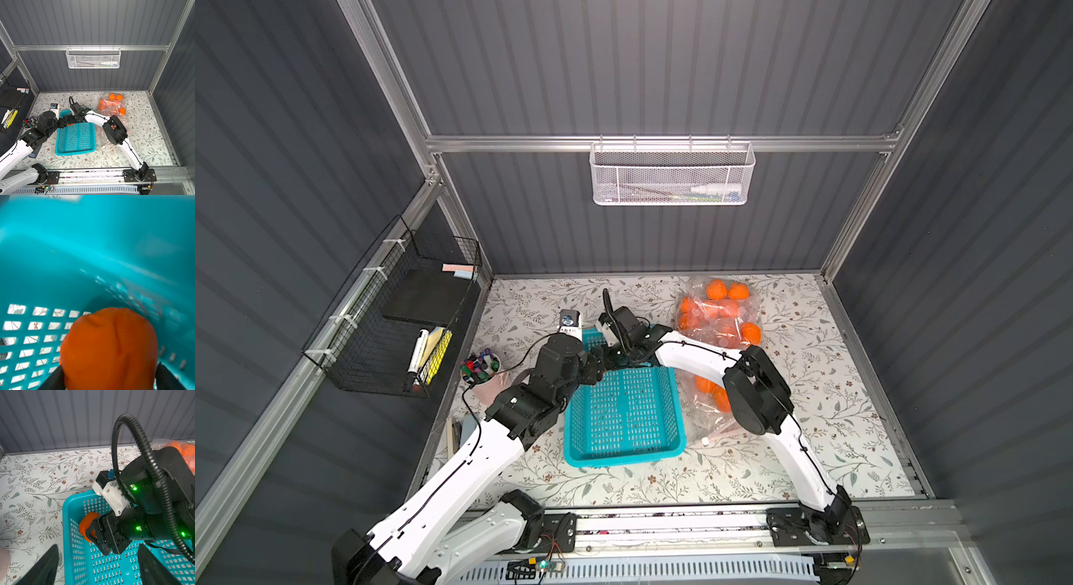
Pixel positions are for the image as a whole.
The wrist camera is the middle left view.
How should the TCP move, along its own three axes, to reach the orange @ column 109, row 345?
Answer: 0.2 centimetres left, 3.0 centimetres up, 0.5 centimetres back
